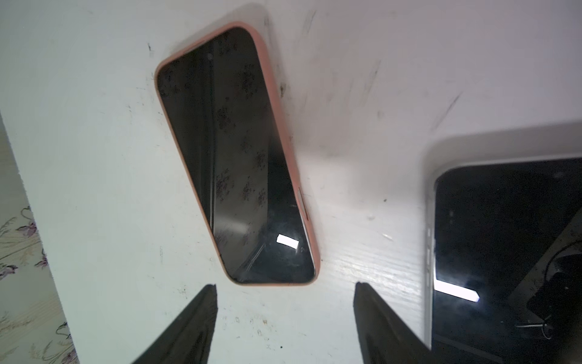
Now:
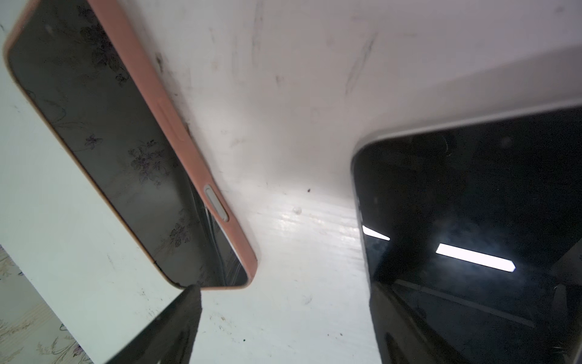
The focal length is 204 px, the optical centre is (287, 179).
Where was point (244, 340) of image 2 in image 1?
[280, 347]
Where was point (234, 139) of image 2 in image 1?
[329, 153]
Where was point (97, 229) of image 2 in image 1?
[161, 221]
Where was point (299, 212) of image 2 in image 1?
[372, 218]
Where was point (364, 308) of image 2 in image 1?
[415, 313]
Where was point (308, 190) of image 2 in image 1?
[384, 200]
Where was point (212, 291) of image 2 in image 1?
[262, 291]
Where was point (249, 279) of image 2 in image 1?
[315, 276]
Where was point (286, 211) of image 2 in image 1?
[360, 217]
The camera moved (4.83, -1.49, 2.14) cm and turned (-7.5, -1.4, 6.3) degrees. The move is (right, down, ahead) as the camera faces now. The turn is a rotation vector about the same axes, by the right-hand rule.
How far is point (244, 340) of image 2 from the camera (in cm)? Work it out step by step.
Same point in image 1: (280, 347)
Lens distortion: small, but non-square pixels can throw off triangulation
Estimated depth ≈ 16.9 cm
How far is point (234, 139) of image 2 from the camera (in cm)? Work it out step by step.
Same point in image 1: (329, 153)
Lens distortion: small
Without the rotation = (329, 153) rotated by (7.5, 1.4, -6.3) degrees = (331, 120)
Disparity in x = 331 − 234 = 97 px
Pixels from centre = 331 − 287 = 44 px
Depth = (focal length × move right − pixels from centre × move ahead) / disparity = (204 × 4.83 − 44 × 2.14) / 97 = (985.32 − 94.16) / 97 = 891.16 / 97 = 9.2 cm
